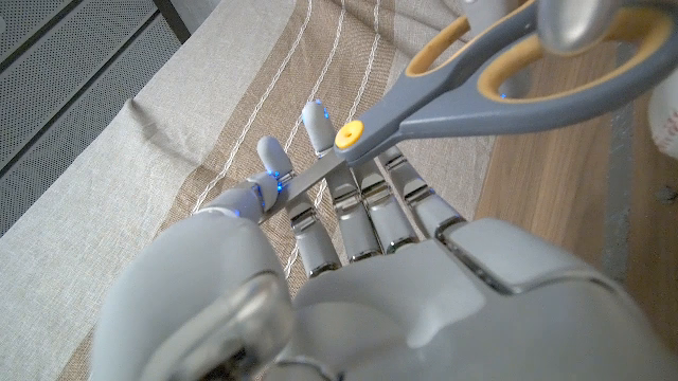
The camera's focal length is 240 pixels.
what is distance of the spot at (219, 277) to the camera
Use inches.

2

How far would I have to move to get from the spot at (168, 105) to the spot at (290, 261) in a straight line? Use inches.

19

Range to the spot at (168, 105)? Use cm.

58

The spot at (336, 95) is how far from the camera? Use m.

0.57

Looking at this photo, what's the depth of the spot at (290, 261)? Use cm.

43

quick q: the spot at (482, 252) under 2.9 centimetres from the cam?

no

